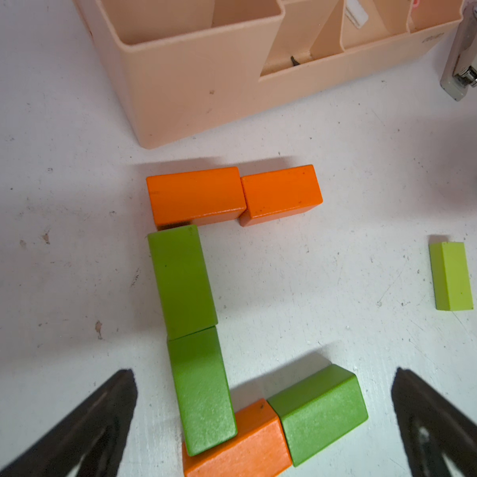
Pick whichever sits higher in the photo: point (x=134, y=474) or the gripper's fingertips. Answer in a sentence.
The gripper's fingertips are higher in the photo.
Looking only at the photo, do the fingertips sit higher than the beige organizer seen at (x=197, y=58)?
Nope.
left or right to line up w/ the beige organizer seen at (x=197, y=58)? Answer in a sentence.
Horizontally, the beige organizer seen at (x=197, y=58) is offset from the gripper to the left.
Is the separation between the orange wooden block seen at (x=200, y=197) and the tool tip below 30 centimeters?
yep
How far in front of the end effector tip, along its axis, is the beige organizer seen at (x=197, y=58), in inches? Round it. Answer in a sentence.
To be level with the beige organizer seen at (x=197, y=58), the gripper must still advance 4 inches.
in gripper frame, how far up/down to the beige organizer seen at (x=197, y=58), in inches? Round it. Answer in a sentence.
In the end effector's frame, the vertical correction needed to align with the beige organizer seen at (x=197, y=58) is 4 inches up.
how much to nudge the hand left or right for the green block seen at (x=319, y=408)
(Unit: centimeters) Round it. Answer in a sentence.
The lateral offset of the green block seen at (x=319, y=408) from the gripper fingertips is 4 centimeters to the right.
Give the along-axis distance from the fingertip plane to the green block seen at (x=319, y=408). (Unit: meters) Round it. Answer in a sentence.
In the pointing direction, the distance still to close between the jaws and the green block seen at (x=319, y=408) is 0.04 meters.
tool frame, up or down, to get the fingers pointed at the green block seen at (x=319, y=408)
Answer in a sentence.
In gripper coordinates, pointing straight at the green block seen at (x=319, y=408) requires the gripper to move down.
